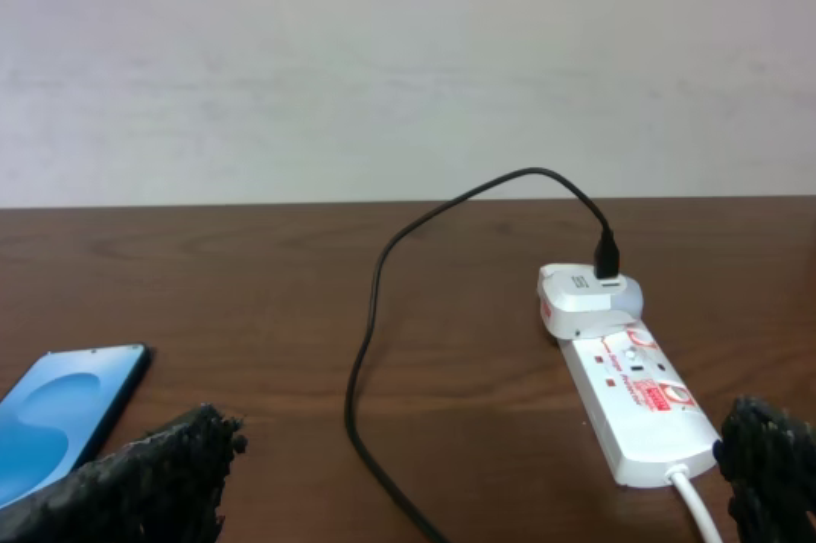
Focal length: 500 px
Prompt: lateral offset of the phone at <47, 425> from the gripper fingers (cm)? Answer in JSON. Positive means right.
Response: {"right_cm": -25.1}

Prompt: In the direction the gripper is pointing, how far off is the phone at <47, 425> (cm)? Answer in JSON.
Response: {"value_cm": 15.5}

